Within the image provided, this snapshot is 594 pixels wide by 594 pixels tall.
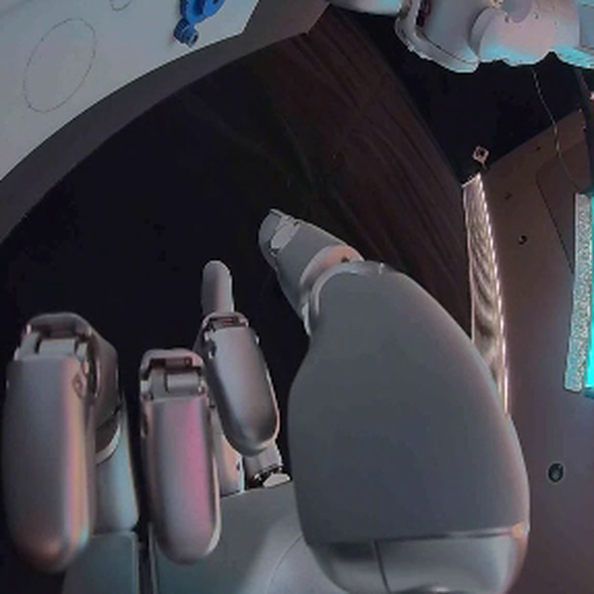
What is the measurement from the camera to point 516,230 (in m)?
1.779

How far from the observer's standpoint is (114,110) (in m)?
0.244

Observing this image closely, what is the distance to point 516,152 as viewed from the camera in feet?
7.121

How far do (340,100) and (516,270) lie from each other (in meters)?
1.483

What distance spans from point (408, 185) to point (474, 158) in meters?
1.578

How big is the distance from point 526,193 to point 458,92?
1.061 m

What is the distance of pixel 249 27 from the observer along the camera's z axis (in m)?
0.380

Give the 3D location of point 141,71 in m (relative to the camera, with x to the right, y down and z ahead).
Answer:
(-0.157, -0.190, 0.230)

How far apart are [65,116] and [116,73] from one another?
5.8 centimetres

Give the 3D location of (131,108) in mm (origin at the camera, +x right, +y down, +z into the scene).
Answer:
(-192, -182, 271)

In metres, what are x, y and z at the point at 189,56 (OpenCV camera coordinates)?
(-0.138, -0.255, 0.305)

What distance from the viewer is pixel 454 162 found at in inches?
106.67

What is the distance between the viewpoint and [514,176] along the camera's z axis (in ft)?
6.739

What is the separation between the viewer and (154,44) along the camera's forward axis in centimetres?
21.7

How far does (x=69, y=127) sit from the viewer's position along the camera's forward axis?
0.192 meters

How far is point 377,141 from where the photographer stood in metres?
1.591

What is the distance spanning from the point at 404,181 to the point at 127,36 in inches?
70.30
